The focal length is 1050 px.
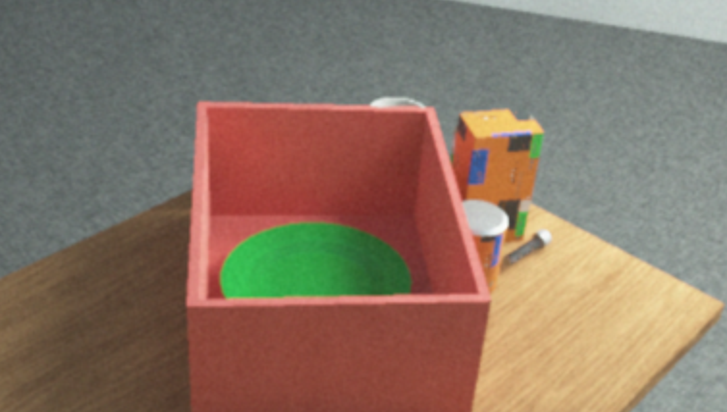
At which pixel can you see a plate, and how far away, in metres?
[315,264], 1.350 metres

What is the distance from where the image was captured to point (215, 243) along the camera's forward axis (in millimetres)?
1386

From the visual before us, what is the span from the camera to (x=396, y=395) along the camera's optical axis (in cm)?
112.1

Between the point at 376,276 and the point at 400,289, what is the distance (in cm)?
4.5

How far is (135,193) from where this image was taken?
106.74 inches

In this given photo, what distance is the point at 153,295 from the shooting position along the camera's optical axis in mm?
1297

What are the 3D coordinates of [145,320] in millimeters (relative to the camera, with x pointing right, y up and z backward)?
(-254, -135, -1258)

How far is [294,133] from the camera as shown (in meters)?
1.38

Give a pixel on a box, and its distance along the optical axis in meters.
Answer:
[498, 162], 1.349 meters

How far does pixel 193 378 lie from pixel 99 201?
5.501ft

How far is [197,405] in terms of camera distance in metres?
1.10

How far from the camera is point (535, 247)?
1.41 m

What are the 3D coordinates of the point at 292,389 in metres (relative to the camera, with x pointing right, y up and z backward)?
(-0.074, -0.193, -1.100)

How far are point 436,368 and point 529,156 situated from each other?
375 millimetres

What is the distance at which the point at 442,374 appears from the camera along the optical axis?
1110mm
